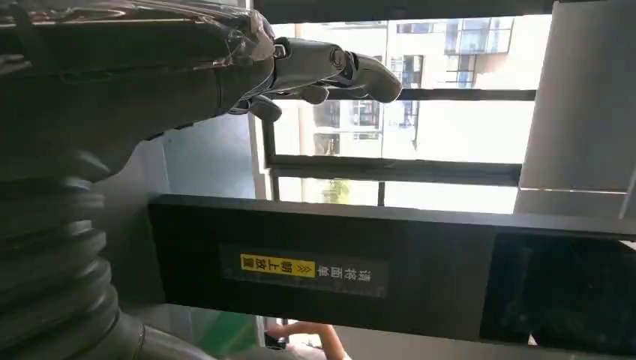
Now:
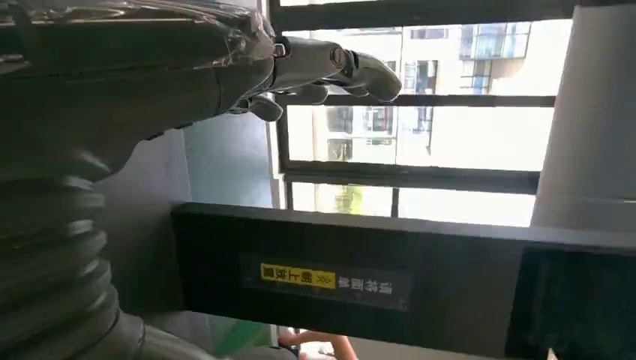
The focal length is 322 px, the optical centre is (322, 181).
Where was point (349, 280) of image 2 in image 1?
[329, 268]
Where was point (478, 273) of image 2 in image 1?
[453, 259]
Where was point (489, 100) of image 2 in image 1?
[473, 94]
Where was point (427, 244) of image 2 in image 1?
[404, 232]
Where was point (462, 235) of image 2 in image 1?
[437, 222]
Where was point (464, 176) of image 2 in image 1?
[449, 170]
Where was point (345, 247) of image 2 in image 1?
[324, 236]
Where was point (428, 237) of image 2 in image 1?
[405, 224]
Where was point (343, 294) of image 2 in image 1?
[322, 283]
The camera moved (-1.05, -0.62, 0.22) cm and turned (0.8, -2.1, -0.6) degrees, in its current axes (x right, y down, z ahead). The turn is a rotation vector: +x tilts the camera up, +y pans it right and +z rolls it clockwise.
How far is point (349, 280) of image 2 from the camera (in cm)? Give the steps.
In image 1: (329, 268)
Lens distortion: small
With the camera's turn undone = (329, 268) rotated by (-0.8, 2.1, 0.6) degrees = (340, 273)
Shift in x = 340 - 349 = -9 px, too small to triangulate
Depth by eye ~ 35.3 cm
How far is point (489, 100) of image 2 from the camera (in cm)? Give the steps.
In image 1: (473, 94)
Lens distortion: small
With the camera's turn undone = (473, 94) rotated by (-0.8, 2.1, 0.6) degrees = (488, 99)
Shift in x = 488 - 489 = -1 px, too small to triangulate
Depth by eye ~ 216.3 cm
